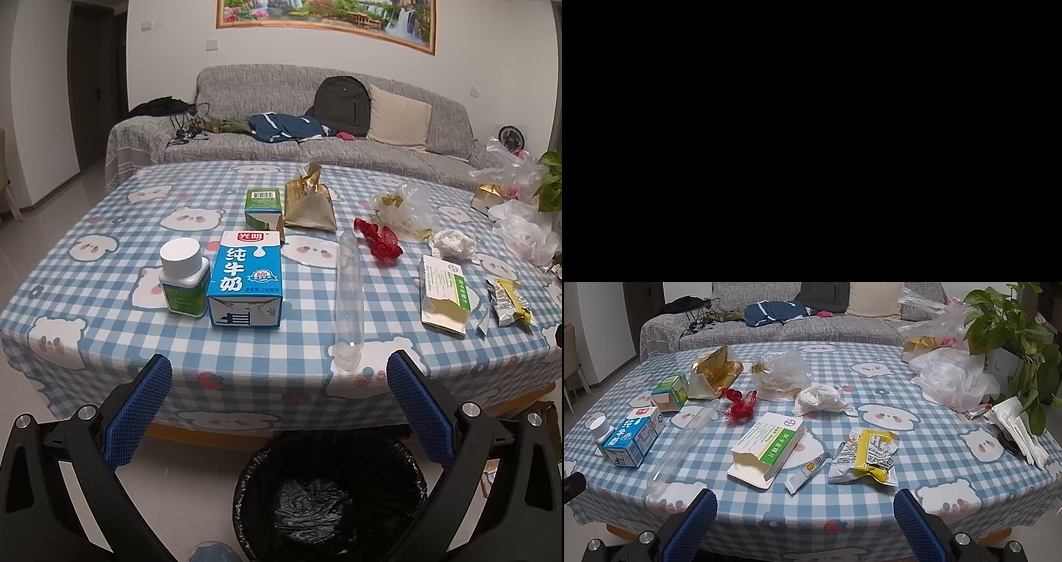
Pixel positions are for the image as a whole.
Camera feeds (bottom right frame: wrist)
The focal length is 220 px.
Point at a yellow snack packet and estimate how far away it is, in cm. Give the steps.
Location: (868, 459)
Edges: (835, 454), (892, 457)
Span in pixels = √((892 − 835)² + (457 − 454)²) = 57 px
True span ≈ 6.8 cm
Depth = focal length × true span ÷ span in pixels = 220 × 6.8 ÷ 57 = 26.2 cm
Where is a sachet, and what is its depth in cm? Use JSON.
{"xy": [807, 471], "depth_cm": 24.6}
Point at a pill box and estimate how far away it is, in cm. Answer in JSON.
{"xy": [768, 447], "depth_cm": 26.2}
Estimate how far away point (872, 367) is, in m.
0.512
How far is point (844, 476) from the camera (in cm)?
24.1
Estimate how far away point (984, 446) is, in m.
0.286
